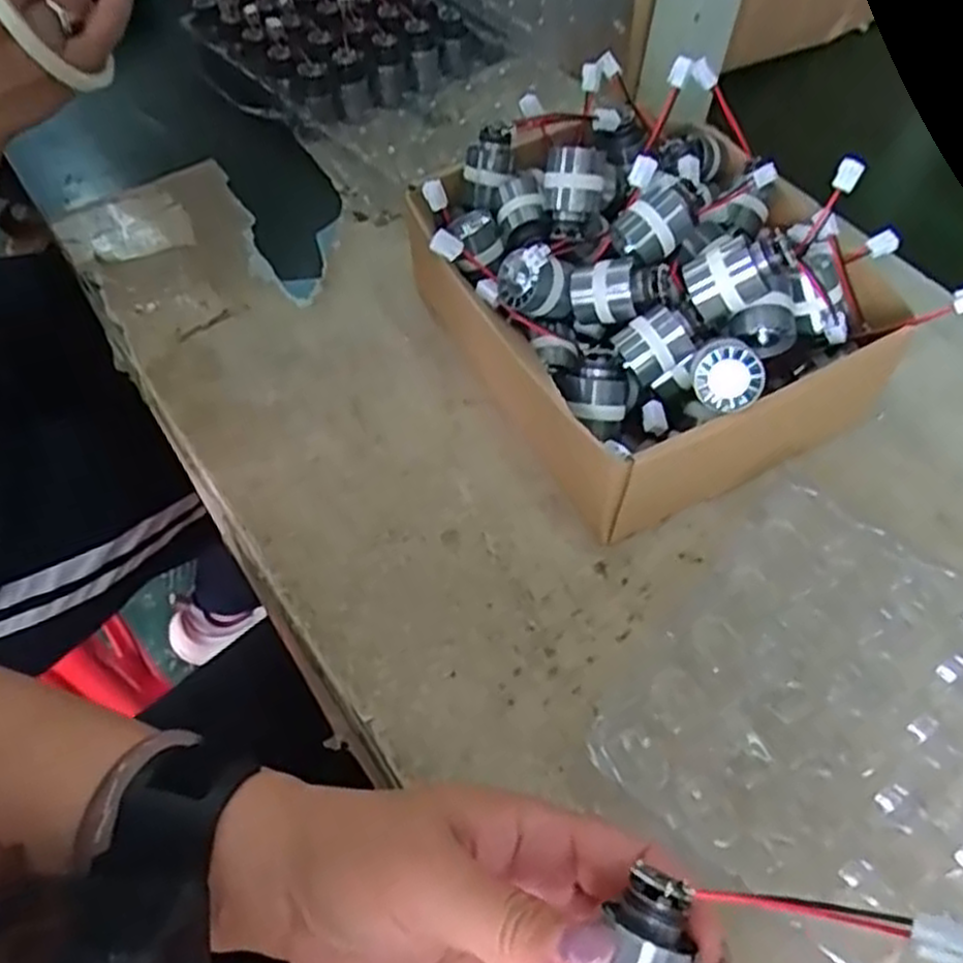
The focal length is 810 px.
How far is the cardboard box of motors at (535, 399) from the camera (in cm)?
42.5
